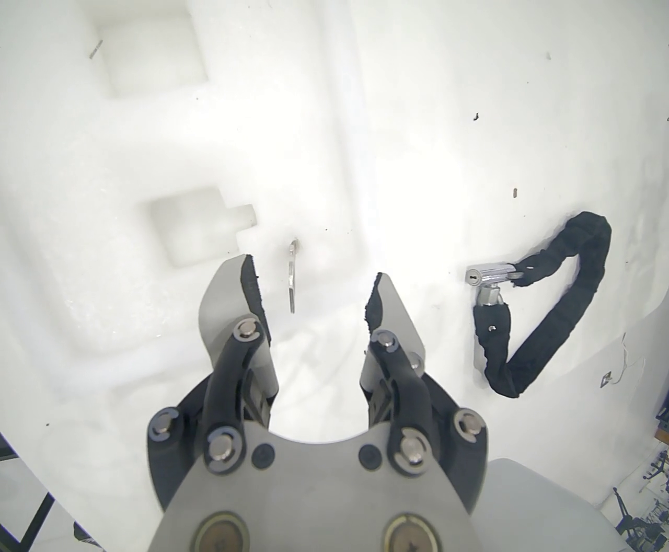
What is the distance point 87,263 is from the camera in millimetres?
132

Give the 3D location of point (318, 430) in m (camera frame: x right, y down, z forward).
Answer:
(-0.001, 0.141, 0.230)

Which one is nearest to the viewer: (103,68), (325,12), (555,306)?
(103,68)

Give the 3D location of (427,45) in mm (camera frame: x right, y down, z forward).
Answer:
(81, -177, 176)

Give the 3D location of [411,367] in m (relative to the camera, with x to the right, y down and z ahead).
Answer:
(0.031, 0.029, 0.083)

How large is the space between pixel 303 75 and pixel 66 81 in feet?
0.42

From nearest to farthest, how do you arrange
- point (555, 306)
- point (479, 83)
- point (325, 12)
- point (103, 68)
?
1. point (103, 68)
2. point (325, 12)
3. point (479, 83)
4. point (555, 306)

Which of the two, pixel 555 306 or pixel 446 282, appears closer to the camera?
pixel 446 282

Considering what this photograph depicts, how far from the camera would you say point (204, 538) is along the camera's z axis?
0.04 meters

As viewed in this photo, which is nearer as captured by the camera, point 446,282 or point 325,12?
point 325,12

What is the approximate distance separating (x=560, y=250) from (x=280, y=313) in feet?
0.98

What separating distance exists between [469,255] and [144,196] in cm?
26.3

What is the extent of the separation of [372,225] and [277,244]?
77 mm

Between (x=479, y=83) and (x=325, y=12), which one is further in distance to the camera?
(x=479, y=83)

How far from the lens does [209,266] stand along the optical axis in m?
0.15

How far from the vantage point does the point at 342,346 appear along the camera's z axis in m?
0.22

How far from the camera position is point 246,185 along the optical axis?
15.4cm

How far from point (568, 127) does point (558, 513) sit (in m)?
0.49

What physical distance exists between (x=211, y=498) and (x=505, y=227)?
0.986 feet

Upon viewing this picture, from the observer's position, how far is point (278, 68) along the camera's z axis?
0.15 m

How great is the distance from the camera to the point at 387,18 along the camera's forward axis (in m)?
0.16

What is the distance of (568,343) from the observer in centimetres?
34.0

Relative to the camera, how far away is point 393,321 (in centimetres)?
10.3
